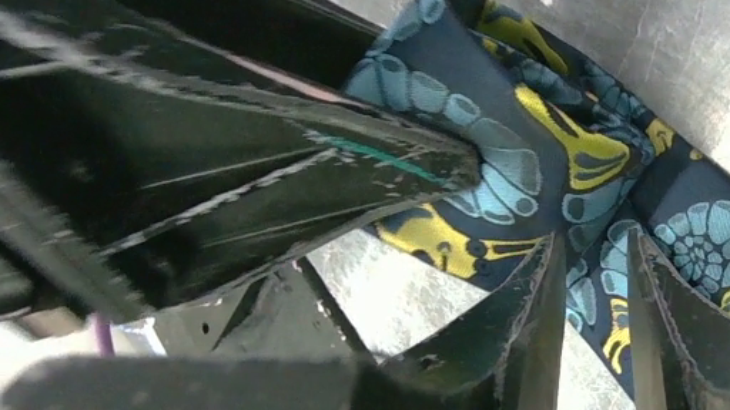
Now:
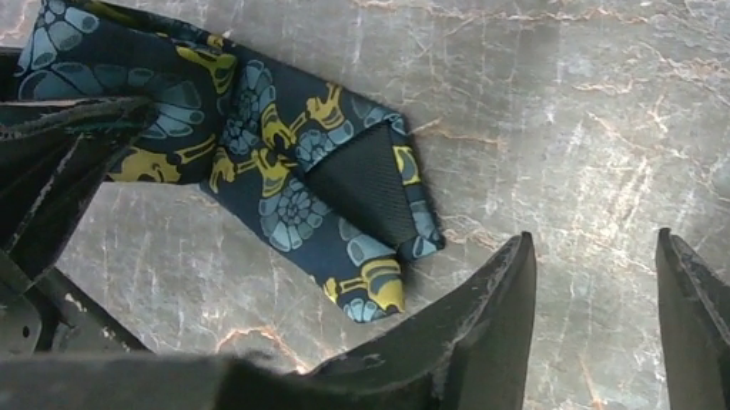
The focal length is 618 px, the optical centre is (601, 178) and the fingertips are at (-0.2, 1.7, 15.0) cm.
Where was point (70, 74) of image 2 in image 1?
[386, 73]
